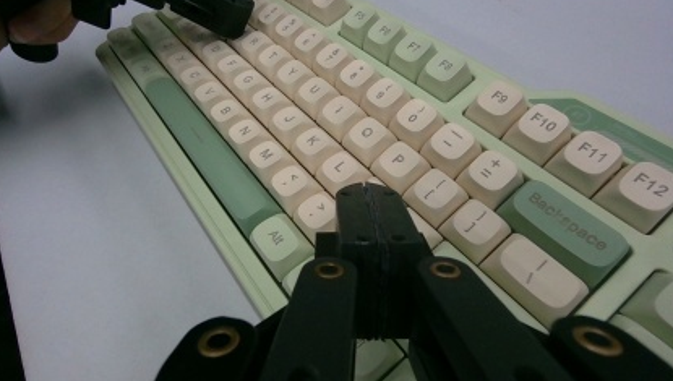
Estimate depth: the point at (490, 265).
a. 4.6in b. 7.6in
a.
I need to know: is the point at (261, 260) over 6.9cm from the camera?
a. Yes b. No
a.
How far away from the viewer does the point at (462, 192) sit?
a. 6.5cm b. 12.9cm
b.
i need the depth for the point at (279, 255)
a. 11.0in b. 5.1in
b.
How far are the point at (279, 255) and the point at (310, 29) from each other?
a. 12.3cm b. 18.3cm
a.
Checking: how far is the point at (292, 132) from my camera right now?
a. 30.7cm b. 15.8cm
b.
